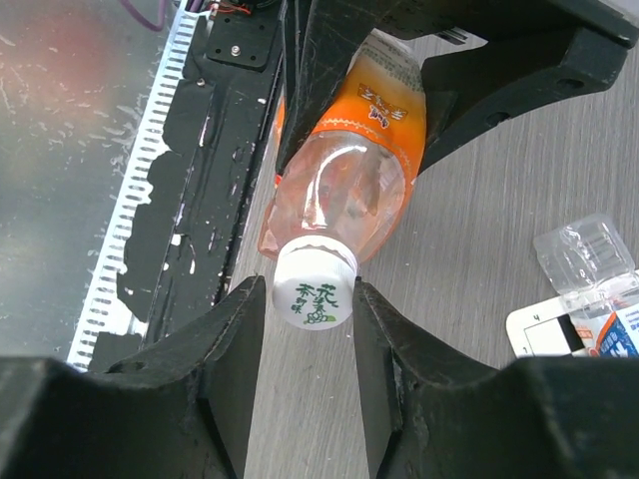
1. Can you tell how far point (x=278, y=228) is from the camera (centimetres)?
18 cm
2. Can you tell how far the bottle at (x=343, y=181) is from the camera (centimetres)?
17 cm
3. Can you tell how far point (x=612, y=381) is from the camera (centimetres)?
3 cm
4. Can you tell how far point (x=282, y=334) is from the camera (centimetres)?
43 cm
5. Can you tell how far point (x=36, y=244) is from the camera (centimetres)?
44 cm
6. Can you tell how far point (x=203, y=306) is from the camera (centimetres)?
43 cm
